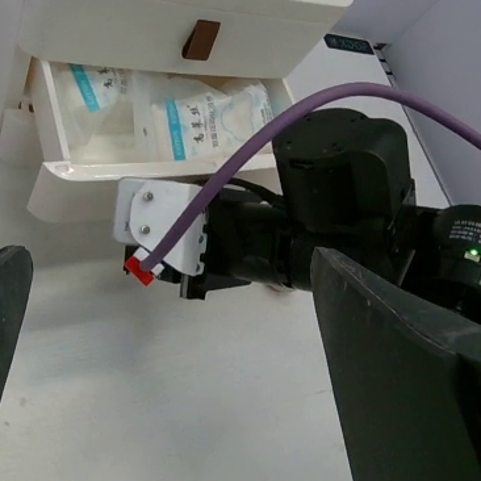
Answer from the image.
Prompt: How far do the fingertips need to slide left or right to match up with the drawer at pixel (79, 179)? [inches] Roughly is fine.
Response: left: 3 inches

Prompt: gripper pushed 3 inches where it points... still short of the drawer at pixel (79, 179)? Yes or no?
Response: yes

